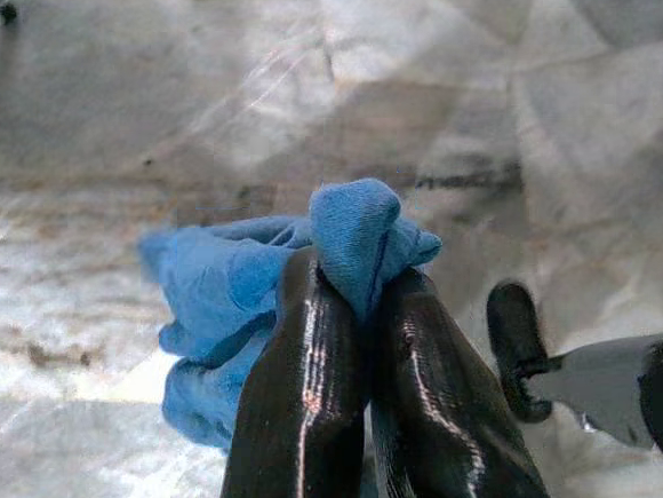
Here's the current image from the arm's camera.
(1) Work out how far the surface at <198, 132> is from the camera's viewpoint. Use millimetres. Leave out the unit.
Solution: 658
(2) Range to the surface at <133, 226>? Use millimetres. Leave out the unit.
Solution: 636
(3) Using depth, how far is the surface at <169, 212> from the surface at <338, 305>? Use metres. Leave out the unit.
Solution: 0.620
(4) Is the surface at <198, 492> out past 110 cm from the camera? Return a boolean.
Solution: false
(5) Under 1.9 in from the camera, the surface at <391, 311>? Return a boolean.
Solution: false
